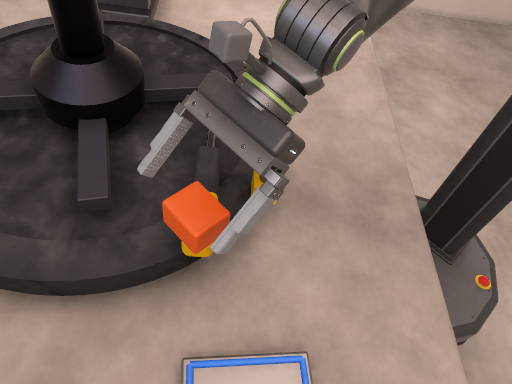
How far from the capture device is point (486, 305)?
1.185 m

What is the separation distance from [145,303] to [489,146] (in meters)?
0.886

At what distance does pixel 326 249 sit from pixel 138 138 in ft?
1.051

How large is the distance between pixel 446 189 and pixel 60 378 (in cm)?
104.4

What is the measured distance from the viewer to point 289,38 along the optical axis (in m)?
0.363

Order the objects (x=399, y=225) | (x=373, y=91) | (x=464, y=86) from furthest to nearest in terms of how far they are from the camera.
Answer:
1. (x=464, y=86)
2. (x=373, y=91)
3. (x=399, y=225)

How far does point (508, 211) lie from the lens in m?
1.781

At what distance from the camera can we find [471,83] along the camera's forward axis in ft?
7.752

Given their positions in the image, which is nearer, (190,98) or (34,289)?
(190,98)

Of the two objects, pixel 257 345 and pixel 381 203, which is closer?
pixel 257 345

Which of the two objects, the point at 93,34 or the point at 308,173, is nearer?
the point at 93,34

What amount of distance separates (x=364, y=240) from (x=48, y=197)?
1.450ft

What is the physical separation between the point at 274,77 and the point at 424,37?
2659 millimetres

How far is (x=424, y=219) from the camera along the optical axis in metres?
1.252

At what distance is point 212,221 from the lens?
16.97 inches

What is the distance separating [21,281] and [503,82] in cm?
271.5

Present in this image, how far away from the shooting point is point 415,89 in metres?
2.253

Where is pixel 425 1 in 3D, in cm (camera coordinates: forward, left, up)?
(275.7, -114.7, 128.9)

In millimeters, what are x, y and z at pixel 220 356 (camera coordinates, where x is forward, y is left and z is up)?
(471, 41, -190)

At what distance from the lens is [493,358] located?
1.362 m

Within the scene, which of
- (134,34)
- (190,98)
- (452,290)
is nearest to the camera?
(190,98)

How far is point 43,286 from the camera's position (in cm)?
47.3

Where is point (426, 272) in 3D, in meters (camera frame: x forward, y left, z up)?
(0.590, -0.247, -0.117)
